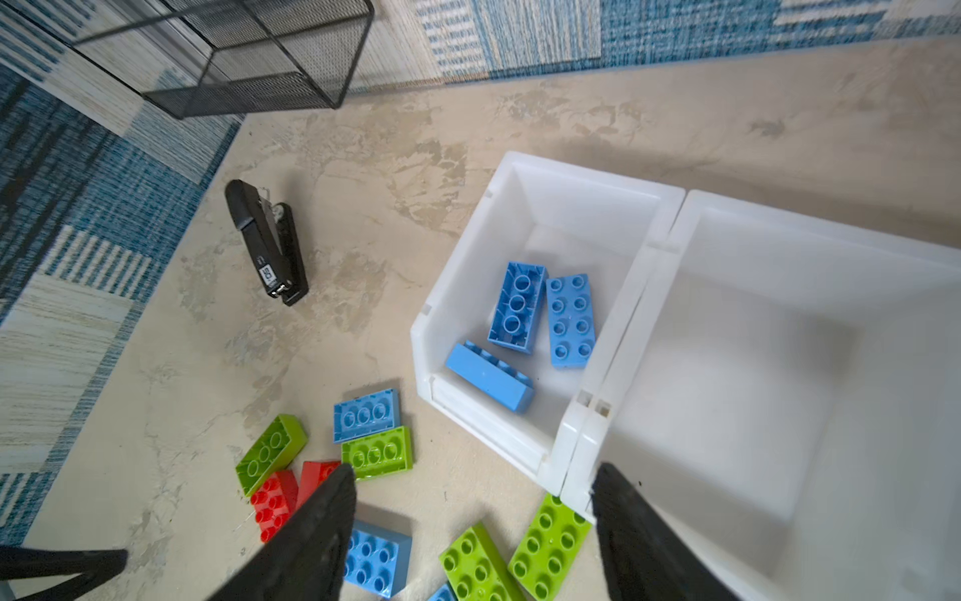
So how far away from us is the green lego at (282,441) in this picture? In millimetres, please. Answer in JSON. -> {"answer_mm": 310}
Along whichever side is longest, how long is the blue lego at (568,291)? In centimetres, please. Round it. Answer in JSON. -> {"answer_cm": 6}
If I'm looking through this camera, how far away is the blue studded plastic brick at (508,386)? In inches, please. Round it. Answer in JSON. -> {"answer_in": 9}
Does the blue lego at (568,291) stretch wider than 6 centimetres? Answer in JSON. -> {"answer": false}
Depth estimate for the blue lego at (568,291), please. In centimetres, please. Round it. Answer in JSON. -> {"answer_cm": 25}
